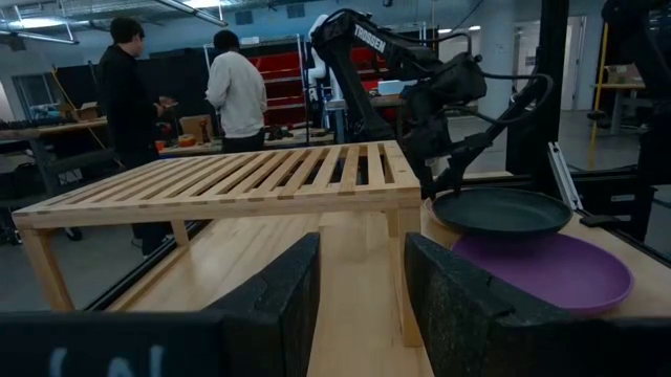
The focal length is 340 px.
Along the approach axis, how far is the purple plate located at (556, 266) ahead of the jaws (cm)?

28.5 centimeters

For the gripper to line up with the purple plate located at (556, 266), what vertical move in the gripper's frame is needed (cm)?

18.7 centimeters down

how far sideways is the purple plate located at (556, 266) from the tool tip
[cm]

27.4 centimeters right

